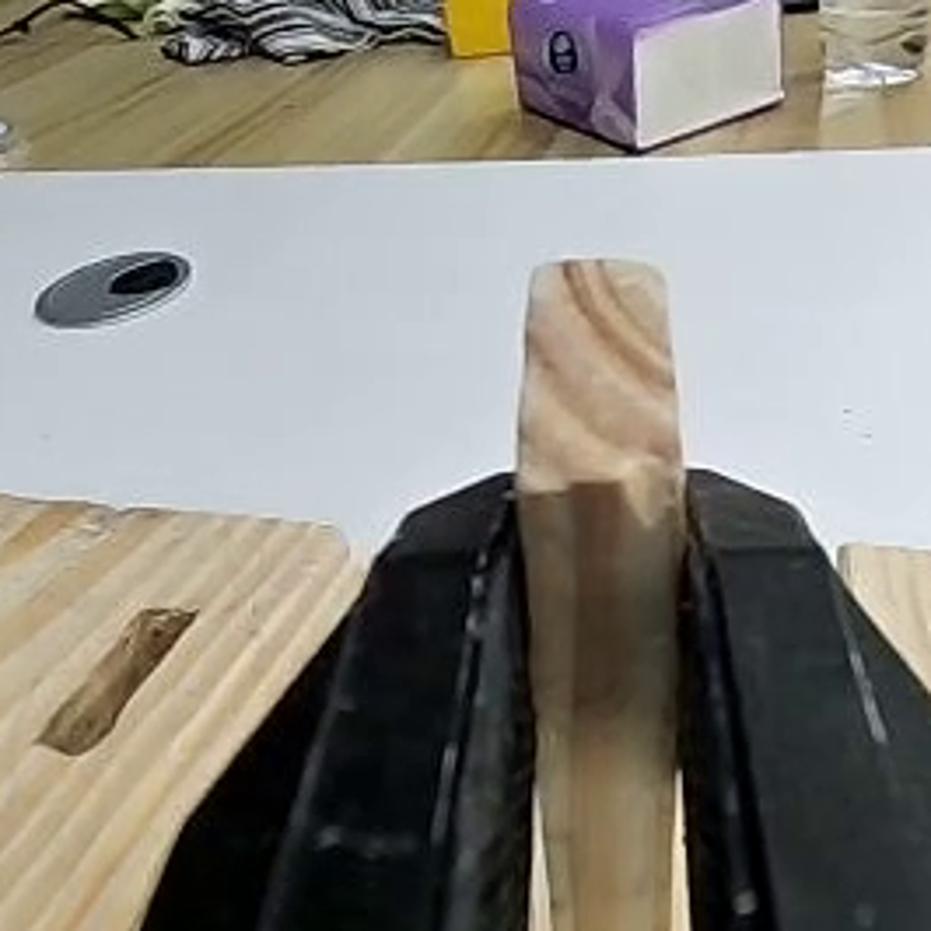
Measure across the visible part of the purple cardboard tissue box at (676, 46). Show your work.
Real size ≈ 13.4 cm
Opposite edges: (515, 73), (777, 30)
Size in pixels = √((777 − 515)² + (73 − 30)²) = 266 px
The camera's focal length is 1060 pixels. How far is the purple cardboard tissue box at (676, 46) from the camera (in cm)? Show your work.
Depth = focal length × real size / size in pixels = 1060 × 13.4 / 266 = 53.4 cm
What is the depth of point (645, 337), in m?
0.096
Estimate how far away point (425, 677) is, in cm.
6.6
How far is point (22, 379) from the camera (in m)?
0.336
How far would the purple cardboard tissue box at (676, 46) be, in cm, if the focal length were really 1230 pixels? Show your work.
Depth = focal length × real size / size in pixels = 1230 × 13.4 / 266 = 62.0 cm
